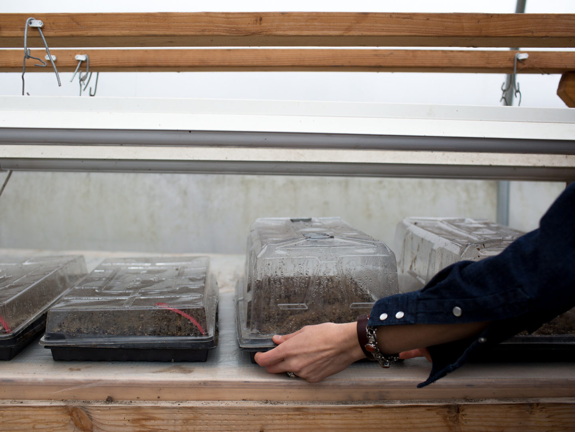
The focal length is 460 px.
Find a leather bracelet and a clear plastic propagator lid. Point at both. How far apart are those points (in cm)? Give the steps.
Leather bracelet: at (364, 335), depth ≈ 66.2 cm
Clear plastic propagator lid: at (139, 306), depth ≈ 79.3 cm
Gap in the image plane ≈ 36.5 cm
Depth gap = 79.3 − 66.2 = 13.1 cm
Distance = √(gap in the image plane² + depth gap²) = √(36.5² + 13.1²) = 38.8 cm
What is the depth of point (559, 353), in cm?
80.5
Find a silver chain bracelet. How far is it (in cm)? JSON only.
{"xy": [376, 351], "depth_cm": 66.4}
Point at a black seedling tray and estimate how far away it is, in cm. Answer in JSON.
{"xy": [129, 353], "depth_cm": 76.7}
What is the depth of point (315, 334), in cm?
69.6
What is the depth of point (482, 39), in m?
0.773
